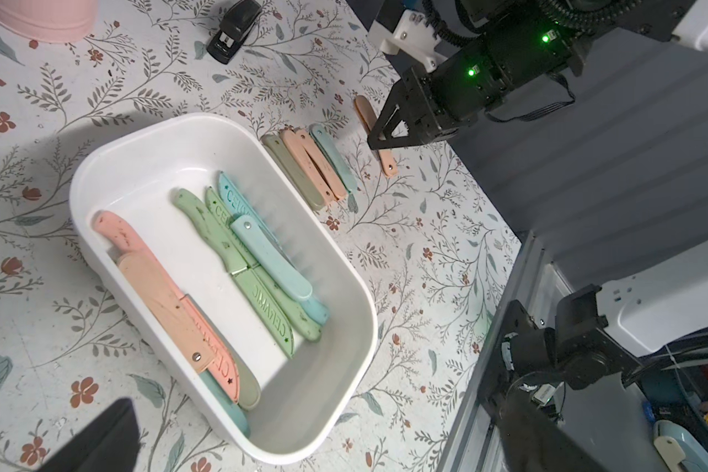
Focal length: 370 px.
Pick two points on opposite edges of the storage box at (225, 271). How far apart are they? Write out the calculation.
True size: about 24.5 cm
Edges: (123, 137), (336, 417)
Size in the image = sqrt((336 - 123)^2 + (417 - 137)^2) = 352 px
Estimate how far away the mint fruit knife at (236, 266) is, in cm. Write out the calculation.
True size: about 16.9 cm
Edges: (179, 189), (294, 345)
Size in the image = sqrt((294 - 179)^2 + (345 - 189)^2) = 194 px
Depth = focal length * true size / size in the image = 370 * 16.9 / 194 = 32.2 cm
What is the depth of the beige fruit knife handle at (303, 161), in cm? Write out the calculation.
True size: about 10.1 cm
Edges: (284, 130), (330, 203)
Size in the image = sqrt((330 - 284)^2 + (203 - 130)^2) = 86 px
Depth = focal length * true size / size in the image = 370 * 10.1 / 86 = 43.5 cm
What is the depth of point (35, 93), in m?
0.309
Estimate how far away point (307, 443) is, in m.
0.251
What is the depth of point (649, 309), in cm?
37.7
